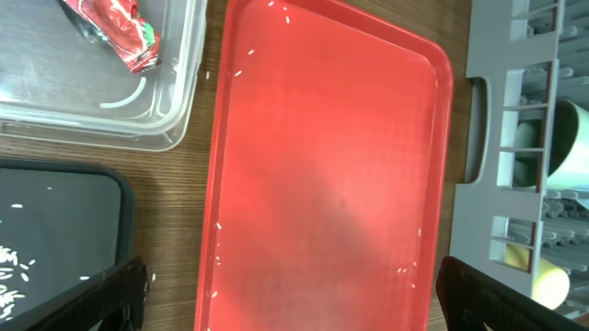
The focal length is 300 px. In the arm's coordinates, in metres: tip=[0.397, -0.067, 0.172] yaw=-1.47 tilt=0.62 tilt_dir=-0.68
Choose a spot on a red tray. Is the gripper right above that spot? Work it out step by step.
Red tray: at (334, 92)
Where the gripper would land: (197, 199)
Offset right in the picture ≈ 0.139 m
Offset up in the picture ≈ 0.107 m
Picture right, in the arm's axes = (cos(yaw), sin(yaw)) = (cos(-1.47), sin(-1.47)) = (0.101, -0.995)
Picture up, in the arm's axes = (-sin(yaw), cos(yaw)) = (0.995, 0.101)
Move = offset right * picture right + offset up * picture up = 0.139 * (0.101, -0.995) + 0.107 * (0.995, 0.101) = (0.121, -0.127) m
Target = tip + move = (0.397, -0.067) + (0.121, -0.127) = (0.518, -0.194) m
Length of the move = sqrt(0.121^2 + (-0.127)^2) = 0.175 m
Lined up (within 0.02 m)? 0.175 >= 0.02, so no
